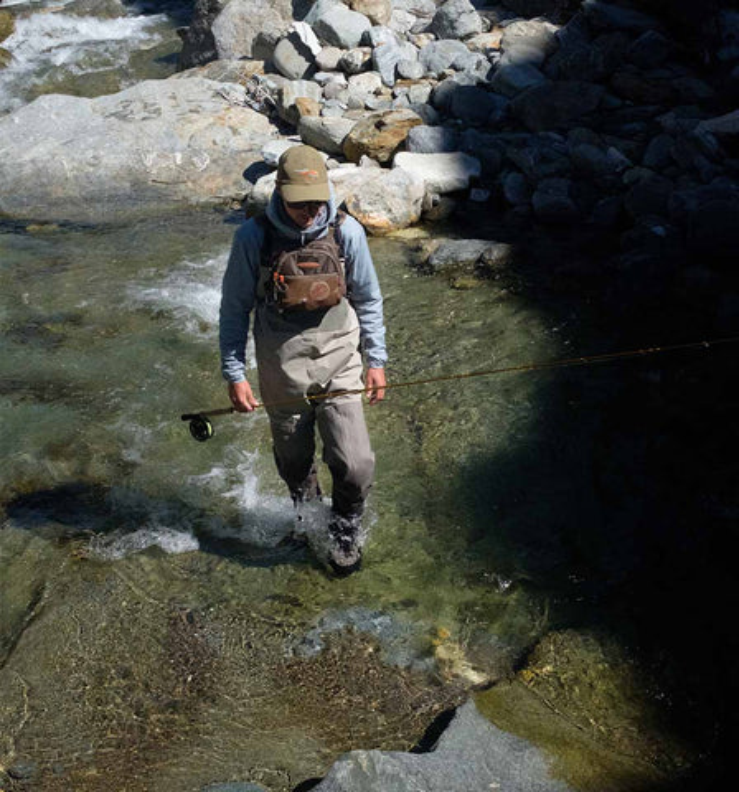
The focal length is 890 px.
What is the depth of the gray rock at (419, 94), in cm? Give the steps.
Opposite edges: (407, 92), (431, 92)
Actual size ≈ 33.0 cm
Size in the image = 431 - 407 = 24 px
Depth = focal length · actual size / size in the image = 890 · 33.0 / 24 = 1223.8 cm
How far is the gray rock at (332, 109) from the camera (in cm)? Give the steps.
Opposite edges: (321, 108), (346, 108)
Actual size ≈ 35.0 cm
Size in the image = 346 - 321 = 25 px
Depth = focal length · actual size / size in the image = 890 · 35.0 / 25 = 1246.0 cm
